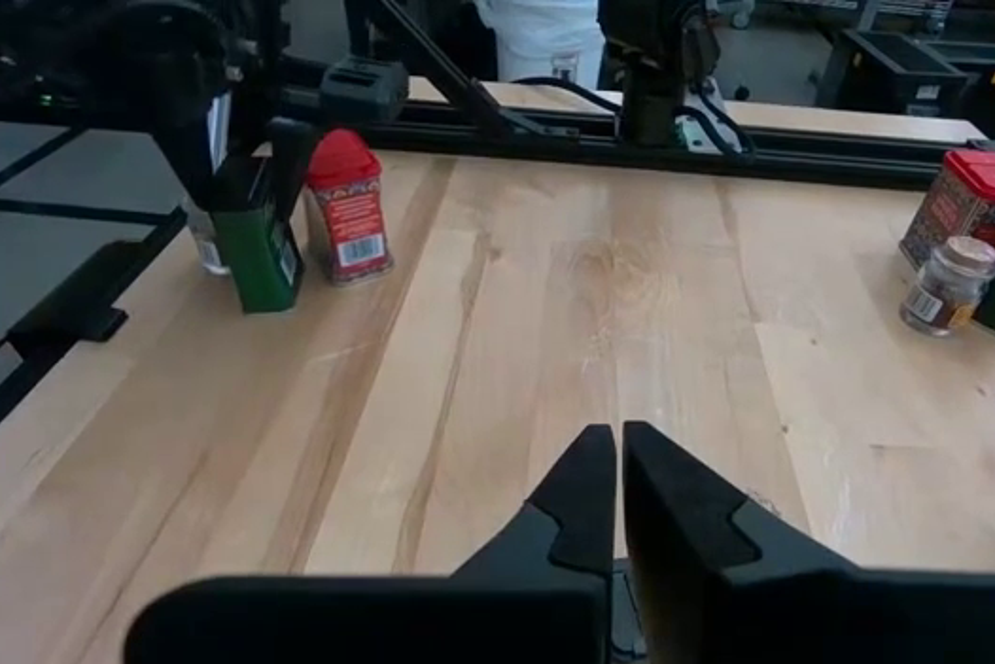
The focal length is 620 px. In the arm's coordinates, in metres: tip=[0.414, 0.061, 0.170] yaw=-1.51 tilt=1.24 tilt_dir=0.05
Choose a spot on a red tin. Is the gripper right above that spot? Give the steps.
Red tin: pixel (349, 205)
Where the gripper would land: below the image
Offset right in the image ≈ -0.138 m
Offset up in the image ≈ 0.275 m
Image right, in the arm's axes = (cos(yaw), sin(yaw)) = (cos(-1.51), sin(-1.51)) = (0.061, -0.998)
Image up, in the arm's axes = (-sin(yaw), cos(yaw)) = (0.998, 0.061)
Move = offset right * image right + offset up * image up = -0.138 * (0.061, -0.998) + 0.275 * (0.998, 0.061) = (0.266, 0.154) m
Target = tip + move = (0.414, 0.061) + (0.266, 0.154) = (0.680, 0.215) m
Distance to move = sqrt(0.266^2 + 0.154^2) = 0.307 m
Lined up (within 0.02 m)? 0.307 >= 0.02, so no
